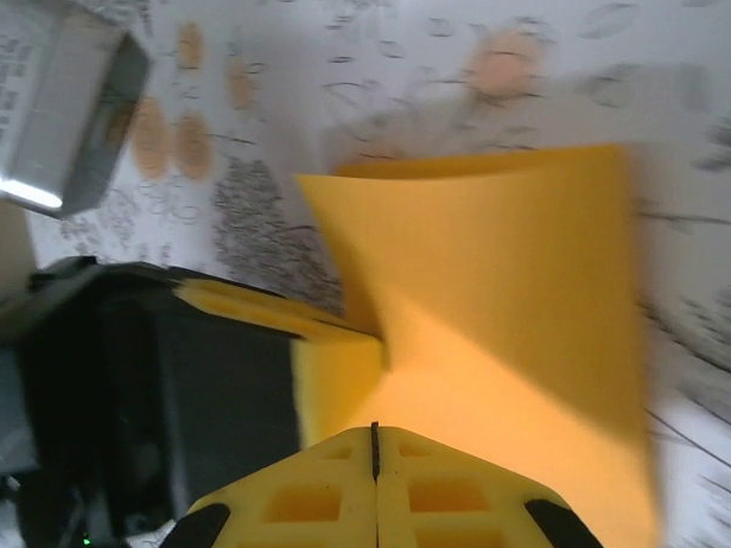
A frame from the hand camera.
Question: Find which of point x=1, y=146 and point x=294, y=278 lies farther from the camera. Answer in JSON.
Answer: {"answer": "point x=294, y=278"}

Question: depth of point x=531, y=33
Answer in millimetres. Roughly is fine. Answer in JSON.
Answer: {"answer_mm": 101}

Question: Which has the larger distance to the camera, point x=292, y=281 or point x=150, y=8? Answer in JSON.
Answer: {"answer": "point x=150, y=8"}

Question: How far from the camera would you say point x=69, y=78 is (millimetres)? Roughly is fine. Answer in JSON.
Answer: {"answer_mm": 93}

Question: If I drew a straight line from point x=531, y=33 to point x=69, y=78, how long would it be (millimetres)? Roughly is fine. Answer in JSON.
Answer: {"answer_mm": 98}

